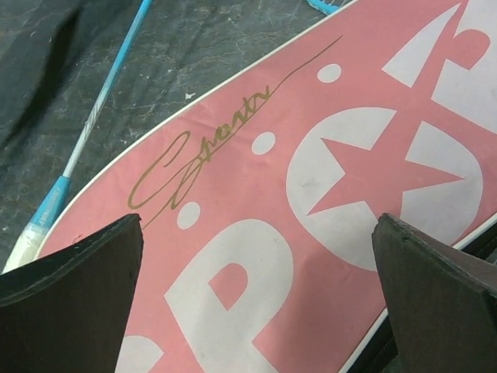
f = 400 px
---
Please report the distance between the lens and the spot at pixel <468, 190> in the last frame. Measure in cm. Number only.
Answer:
18
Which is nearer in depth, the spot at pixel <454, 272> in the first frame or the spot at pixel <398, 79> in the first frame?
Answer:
spot at pixel <454, 272> in the first frame
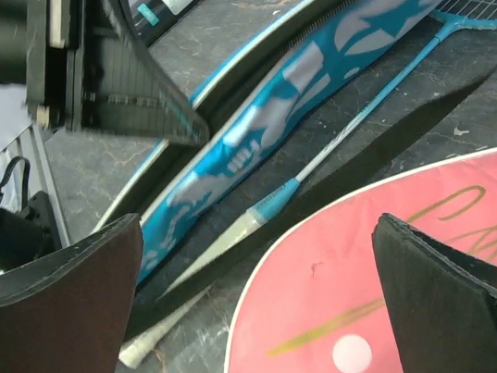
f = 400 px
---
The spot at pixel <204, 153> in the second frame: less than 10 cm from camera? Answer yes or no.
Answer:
No
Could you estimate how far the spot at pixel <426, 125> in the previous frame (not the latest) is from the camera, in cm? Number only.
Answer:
21
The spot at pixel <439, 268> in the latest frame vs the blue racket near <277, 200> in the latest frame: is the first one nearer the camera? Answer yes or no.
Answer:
Yes
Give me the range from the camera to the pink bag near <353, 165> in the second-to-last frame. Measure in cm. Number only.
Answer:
21
